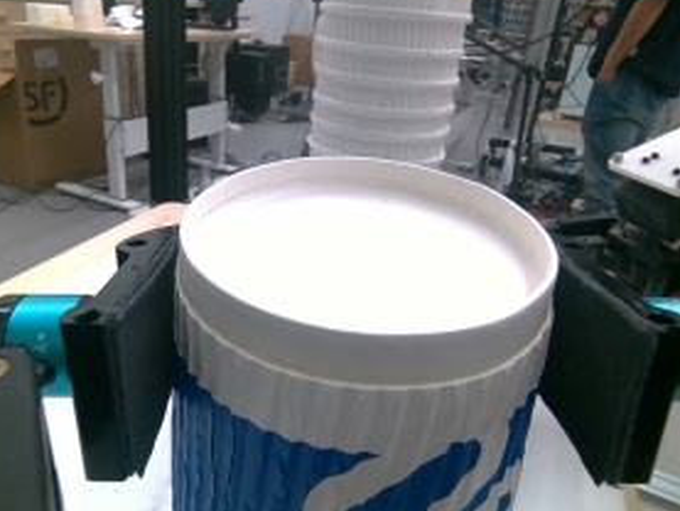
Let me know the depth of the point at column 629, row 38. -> 188.8 centimeters
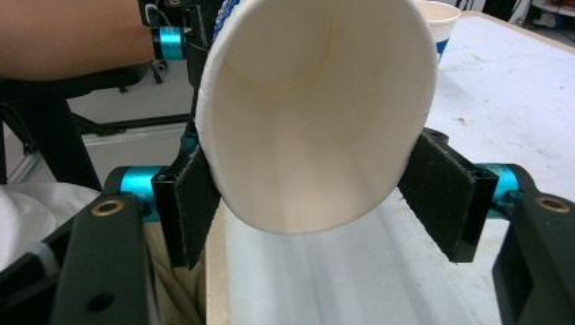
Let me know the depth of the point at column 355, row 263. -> 20.2 centimeters
